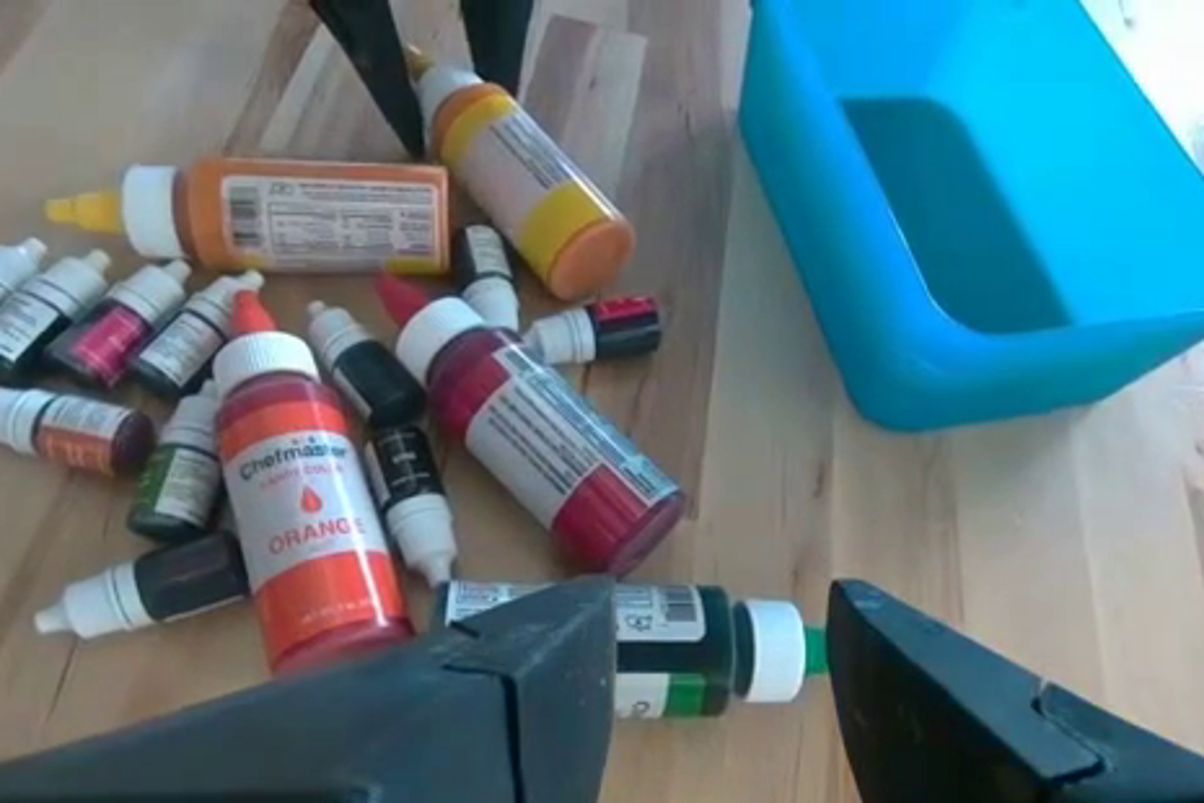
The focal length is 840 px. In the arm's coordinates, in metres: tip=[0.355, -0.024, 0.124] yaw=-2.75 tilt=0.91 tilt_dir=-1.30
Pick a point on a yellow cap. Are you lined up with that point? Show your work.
Yellow cap: pixel (86, 211)
Spot straight below the gripper: (615, 800)
Gap right in the picture ≈ -0.173 m
Gap up in the picture ≈ 0.162 m
Picture right, in the arm's axes = (cos(yaw), sin(yaw)) = (cos(-2.75), sin(-2.75)) = (-0.924, -0.382)
Picture up, in the arm's axes = (-sin(yaw), cos(yaw)) = (0.382, -0.924)
Move = gap right × picture right + gap up × picture up = -0.173 × (-0.924, -0.382) + 0.162 × (0.382, -0.924) = (0.222, -0.084) m
Goal = tip + move = (0.355, -0.024) + (0.222, -0.084) = (0.577, -0.108) m
Distance to move = √(0.222² + (-0.084)²) = 0.237 m
Lined up (within 0.02 m)? 0.237 ≥ 0.02, so no
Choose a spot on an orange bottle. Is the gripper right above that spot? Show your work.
Orange bottle: pixel (270, 216)
Spot straight below the gripper: (615, 800)
Gap right in the picture ≈ -0.115 m
Gap up in the picture ≈ 0.159 m
Picture right, in the arm's axes = (cos(yaw), sin(yaw)) = (cos(-2.75), sin(-2.75)) = (-0.924, -0.382)
Picture up, in the arm's axes = (-sin(yaw), cos(yaw)) = (0.382, -0.924)
Move = gap right × picture right + gap up × picture up = -0.115 × (-0.924, -0.382) + 0.159 × (0.382, -0.924) = (0.167, -0.103) m
Goal = tip + move = (0.355, -0.024) + (0.167, -0.103) = (0.522, -0.127) m
Distance to move = √(0.167² + (-0.103)²) = 0.196 m
Lined up (within 0.02 m)? 0.196 ≥ 0.02, so no
